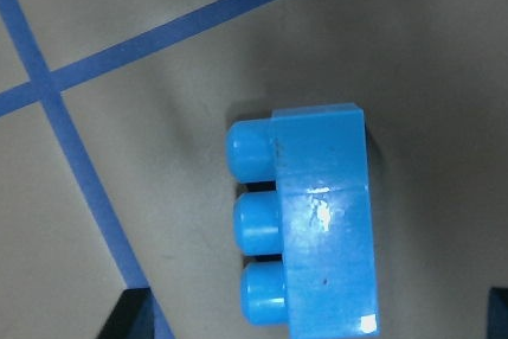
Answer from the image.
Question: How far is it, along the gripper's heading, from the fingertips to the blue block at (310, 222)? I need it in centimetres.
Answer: 6.2

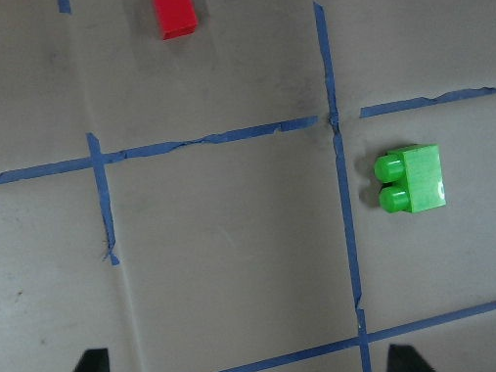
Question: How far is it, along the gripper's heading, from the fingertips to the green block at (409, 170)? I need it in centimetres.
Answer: 29.2

